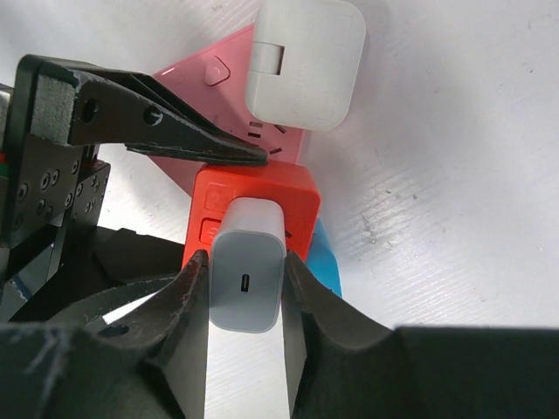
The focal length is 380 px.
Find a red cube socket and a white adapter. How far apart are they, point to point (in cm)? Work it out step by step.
Red cube socket: pixel (278, 182), depth ≈ 18.1 cm
White adapter: pixel (309, 30), depth ≈ 19.4 cm
Gap across the image ≈ 8.2 cm
Depth gap = 19.4 − 18.1 = 1.3 cm
Distance = √(gap across the image² + depth gap²) = √(8.2² + 1.3²) = 8.3 cm
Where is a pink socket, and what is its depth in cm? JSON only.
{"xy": [206, 78], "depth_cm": 21.5}
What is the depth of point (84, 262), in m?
0.182
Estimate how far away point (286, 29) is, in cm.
19.6
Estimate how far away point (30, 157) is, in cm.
12.0
